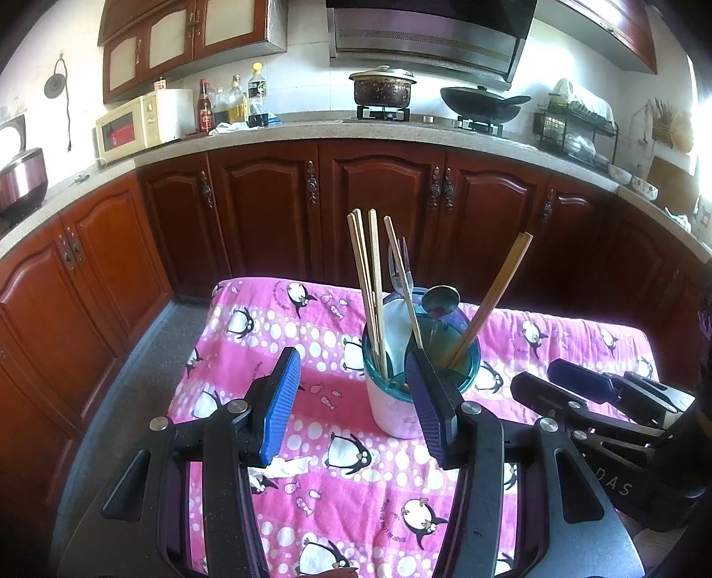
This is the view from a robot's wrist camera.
I want to know how far the point at (441, 263) is from the camera. -> 988 mm
Pick the nearer of the point at (459, 173) and the point at (306, 89). -> the point at (459, 173)
Is there a pink penguin cloth in this image? -> yes
Camera distance of the crumpled white tissue at (285, 467)? -> 246 mm
